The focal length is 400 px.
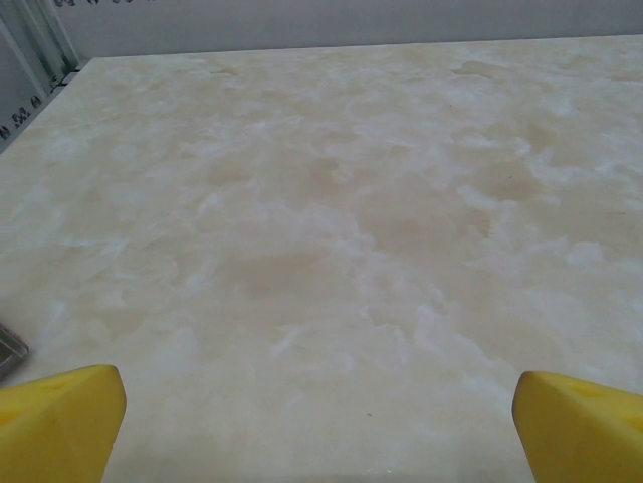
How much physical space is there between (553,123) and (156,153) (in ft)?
0.910

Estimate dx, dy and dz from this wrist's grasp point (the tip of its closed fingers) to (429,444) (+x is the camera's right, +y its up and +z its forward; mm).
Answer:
(41, -38, 49)

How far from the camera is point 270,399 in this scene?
15.8 centimetres

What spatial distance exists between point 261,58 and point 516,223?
276 mm

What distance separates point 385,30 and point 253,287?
33.2 centimetres

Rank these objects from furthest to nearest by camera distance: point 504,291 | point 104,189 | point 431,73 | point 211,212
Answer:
point 431,73, point 104,189, point 211,212, point 504,291

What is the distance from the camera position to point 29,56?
0.407m

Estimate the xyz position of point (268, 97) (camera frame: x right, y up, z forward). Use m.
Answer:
(-0.037, 0.119, 0.319)

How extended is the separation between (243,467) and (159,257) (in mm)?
117

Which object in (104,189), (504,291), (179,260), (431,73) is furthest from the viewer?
(431,73)

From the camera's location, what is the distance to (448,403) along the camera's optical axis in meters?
0.152

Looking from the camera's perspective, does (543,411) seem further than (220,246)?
No

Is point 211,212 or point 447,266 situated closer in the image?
point 447,266

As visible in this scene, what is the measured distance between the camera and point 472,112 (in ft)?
0.937

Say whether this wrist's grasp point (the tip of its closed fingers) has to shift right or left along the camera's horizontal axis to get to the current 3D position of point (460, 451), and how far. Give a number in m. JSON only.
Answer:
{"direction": "right", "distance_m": 0.052}

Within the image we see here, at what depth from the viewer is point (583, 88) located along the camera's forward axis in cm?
29.8

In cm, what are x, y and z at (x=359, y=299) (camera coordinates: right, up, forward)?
(2.1, -2.6, 18.7)

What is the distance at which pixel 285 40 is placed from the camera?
414 mm

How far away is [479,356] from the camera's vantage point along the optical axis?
164 millimetres

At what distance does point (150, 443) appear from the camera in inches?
5.89

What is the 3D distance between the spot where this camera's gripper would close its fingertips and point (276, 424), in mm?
69

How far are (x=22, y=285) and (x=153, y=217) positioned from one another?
0.074m

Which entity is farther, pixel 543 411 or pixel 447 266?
pixel 447 266

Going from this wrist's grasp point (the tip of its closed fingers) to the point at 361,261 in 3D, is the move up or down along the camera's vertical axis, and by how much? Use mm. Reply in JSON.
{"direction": "up", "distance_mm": 26}

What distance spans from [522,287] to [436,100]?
173mm

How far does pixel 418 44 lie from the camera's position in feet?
1.202

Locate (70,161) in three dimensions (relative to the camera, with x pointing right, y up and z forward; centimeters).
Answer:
(-17.3, 5.9, 27.8)
